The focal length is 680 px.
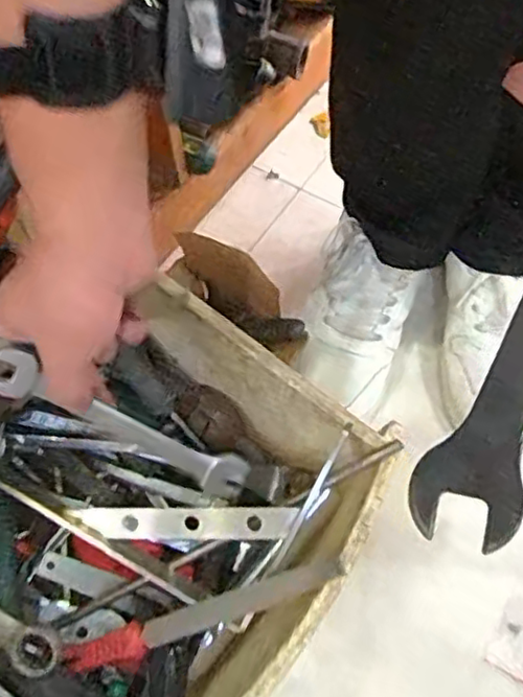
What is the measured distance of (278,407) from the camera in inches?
19.12

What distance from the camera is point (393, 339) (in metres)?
0.619

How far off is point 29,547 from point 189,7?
401mm

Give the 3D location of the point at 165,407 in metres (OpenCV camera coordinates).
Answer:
(-0.074, 0.045, 0.530)

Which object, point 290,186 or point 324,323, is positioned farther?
point 290,186

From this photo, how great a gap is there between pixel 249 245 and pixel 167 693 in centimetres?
47.4

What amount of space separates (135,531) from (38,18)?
319 millimetres

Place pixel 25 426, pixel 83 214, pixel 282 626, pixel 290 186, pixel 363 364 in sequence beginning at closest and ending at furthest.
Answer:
pixel 83 214, pixel 282 626, pixel 25 426, pixel 363 364, pixel 290 186

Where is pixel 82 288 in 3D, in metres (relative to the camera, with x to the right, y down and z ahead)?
(-0.087, -0.029, 0.329)

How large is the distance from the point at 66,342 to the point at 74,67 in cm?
13.3

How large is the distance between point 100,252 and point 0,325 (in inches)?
3.11

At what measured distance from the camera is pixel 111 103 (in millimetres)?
283

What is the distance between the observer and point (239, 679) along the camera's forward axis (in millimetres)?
400

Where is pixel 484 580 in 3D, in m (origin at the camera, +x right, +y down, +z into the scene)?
(0.186, 0.194, 0.573)

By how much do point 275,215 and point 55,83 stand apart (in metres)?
0.515

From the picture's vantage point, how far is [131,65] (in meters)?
0.277

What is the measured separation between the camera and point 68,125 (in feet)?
0.924

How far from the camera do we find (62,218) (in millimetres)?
306

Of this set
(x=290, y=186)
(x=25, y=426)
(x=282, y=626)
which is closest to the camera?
(x=282, y=626)

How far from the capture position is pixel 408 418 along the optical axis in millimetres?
658

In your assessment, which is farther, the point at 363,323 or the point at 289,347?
the point at 363,323

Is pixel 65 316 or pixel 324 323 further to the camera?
pixel 324 323

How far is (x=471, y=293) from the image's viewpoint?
1.977ft
